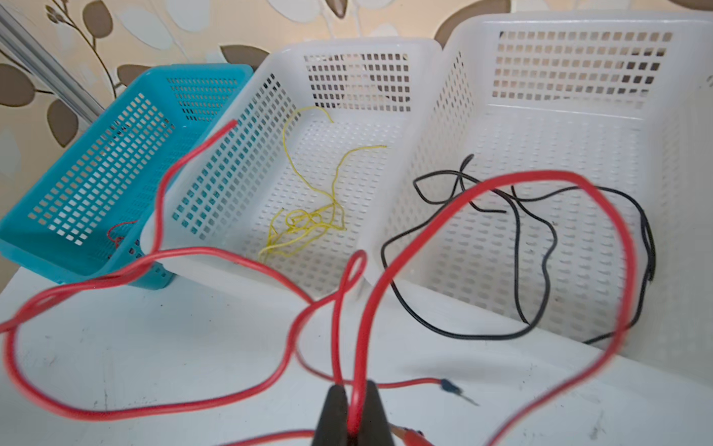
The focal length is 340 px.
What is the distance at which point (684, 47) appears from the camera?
0.332 meters

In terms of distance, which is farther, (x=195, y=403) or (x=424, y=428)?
(x=195, y=403)

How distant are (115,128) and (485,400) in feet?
2.098

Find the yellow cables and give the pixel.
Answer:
(307, 223)

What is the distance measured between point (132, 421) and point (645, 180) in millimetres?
593

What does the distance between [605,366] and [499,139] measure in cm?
28.7

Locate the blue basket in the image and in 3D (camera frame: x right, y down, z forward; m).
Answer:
(190, 70), at (-0.275, -0.237, 0.549)

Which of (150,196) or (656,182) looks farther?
(150,196)

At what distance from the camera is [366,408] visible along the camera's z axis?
8.3 cm

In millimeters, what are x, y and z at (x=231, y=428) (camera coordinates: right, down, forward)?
(-125, 190, 344)

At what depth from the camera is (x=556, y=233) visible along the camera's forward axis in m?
0.348

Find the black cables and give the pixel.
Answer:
[473, 335]

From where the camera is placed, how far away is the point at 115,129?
55.5 centimetres

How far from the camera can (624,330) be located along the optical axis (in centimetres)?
28.8

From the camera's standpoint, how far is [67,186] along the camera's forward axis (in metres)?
0.508

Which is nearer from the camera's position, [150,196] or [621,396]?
[621,396]

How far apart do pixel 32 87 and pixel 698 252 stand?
3.218 feet

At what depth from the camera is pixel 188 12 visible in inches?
19.39

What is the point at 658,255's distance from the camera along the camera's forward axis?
1.016 feet

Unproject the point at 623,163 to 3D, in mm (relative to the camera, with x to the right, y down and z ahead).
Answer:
(288, -60, 371)
